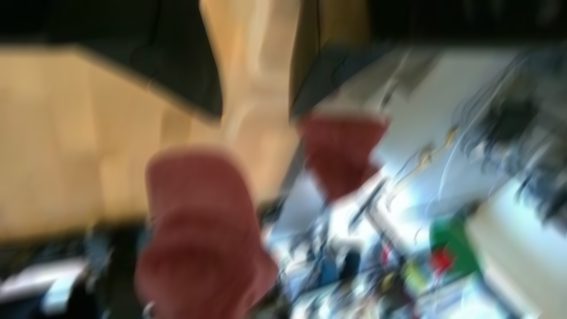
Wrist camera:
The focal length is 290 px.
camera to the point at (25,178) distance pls 0.436 m.
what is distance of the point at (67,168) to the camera 0.453 m.
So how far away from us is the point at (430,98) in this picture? 2.137 m.
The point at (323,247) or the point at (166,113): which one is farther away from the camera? The point at (323,247).
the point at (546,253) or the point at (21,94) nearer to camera The point at (21,94).
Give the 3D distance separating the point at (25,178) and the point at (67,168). 0.057 m.
